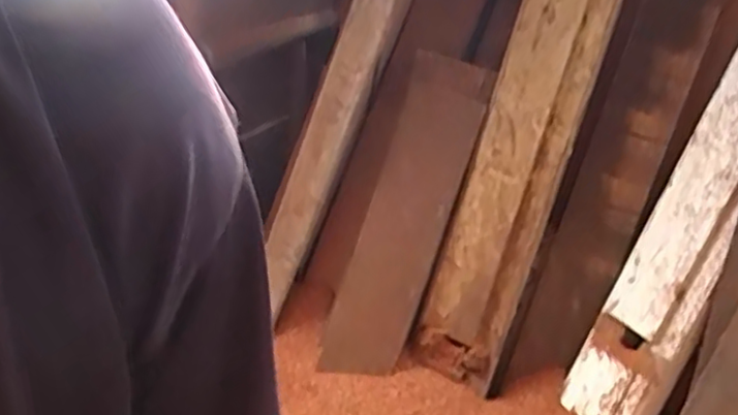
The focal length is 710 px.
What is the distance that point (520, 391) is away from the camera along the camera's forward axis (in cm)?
110.6

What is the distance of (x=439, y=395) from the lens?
43.41 inches

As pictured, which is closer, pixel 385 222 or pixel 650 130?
pixel 650 130

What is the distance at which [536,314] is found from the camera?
1.09 m

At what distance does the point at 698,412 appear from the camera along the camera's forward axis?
3.062 ft

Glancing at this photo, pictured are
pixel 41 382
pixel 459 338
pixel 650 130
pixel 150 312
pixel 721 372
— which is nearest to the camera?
pixel 41 382

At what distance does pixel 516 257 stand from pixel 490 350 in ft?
0.50

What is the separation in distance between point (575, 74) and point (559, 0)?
4.25 inches

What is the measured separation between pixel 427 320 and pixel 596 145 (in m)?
0.37

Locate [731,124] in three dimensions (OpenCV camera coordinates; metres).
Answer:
(0.482, -0.111, 0.944)

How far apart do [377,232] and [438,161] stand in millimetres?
154

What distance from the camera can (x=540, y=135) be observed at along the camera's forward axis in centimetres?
105.6

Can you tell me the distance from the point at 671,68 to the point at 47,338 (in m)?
0.97

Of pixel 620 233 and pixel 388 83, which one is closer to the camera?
pixel 620 233

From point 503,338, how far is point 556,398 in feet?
0.39

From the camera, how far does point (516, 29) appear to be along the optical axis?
1.05 m

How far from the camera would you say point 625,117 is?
101.9 cm

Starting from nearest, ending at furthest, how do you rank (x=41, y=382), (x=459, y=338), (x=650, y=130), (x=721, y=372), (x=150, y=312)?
(x=41, y=382), (x=150, y=312), (x=721, y=372), (x=650, y=130), (x=459, y=338)

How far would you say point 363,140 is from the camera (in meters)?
1.17

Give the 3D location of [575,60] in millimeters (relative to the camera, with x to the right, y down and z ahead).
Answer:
(298, -213, 1027)

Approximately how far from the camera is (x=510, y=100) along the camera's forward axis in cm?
106.8

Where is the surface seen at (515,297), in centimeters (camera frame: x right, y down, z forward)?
(22.6, 14.0, 109.7)

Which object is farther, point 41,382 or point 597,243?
point 597,243
